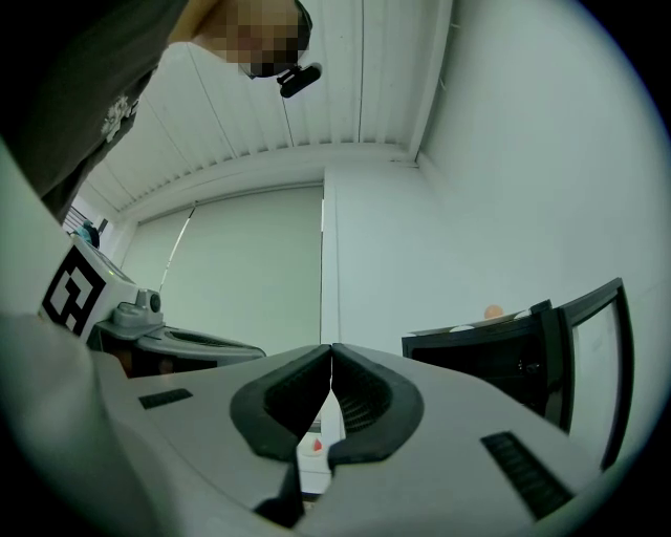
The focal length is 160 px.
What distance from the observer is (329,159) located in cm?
147.5

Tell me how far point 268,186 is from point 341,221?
3.578ft

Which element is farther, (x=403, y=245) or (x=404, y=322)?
(x=403, y=245)

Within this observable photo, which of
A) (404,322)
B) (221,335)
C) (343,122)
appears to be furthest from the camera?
(343,122)

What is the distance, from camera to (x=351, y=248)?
1033 mm

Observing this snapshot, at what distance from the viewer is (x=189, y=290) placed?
1.169 meters

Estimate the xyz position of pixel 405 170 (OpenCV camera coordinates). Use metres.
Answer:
(0.717, -0.972, 1.402)

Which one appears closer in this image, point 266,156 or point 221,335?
point 221,335

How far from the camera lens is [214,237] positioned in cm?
139.7

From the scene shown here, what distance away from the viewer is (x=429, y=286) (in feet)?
2.916

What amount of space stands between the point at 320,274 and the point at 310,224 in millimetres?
484

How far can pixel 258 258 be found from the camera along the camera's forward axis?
1.269m

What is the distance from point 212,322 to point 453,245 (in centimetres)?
193.3

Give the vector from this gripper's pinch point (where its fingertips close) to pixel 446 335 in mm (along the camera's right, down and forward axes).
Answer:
(273, 112, 212)

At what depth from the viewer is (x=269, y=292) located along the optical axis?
1.146 meters

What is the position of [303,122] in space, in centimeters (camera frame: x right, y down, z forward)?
(-31.0, -144.1, 126.1)

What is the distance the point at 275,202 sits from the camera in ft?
5.039

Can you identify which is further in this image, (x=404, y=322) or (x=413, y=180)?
(x=413, y=180)

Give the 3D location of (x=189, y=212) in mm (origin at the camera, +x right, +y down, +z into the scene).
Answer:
(-1900, -704, 1600)

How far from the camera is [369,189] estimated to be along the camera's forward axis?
4.193ft

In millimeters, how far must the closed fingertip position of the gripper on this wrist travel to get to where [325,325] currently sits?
765

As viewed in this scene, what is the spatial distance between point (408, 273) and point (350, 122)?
1.550 meters

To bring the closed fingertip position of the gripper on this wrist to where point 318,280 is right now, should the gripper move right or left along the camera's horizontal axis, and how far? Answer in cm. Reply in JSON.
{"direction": "left", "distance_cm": 11.4}

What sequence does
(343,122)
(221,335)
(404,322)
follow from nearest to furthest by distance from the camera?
1. (404,322)
2. (221,335)
3. (343,122)

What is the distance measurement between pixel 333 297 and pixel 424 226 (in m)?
0.851

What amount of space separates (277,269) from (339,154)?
1.275 metres

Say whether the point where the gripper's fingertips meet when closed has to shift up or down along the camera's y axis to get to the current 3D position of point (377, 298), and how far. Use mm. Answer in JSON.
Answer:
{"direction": "down", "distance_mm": 131}
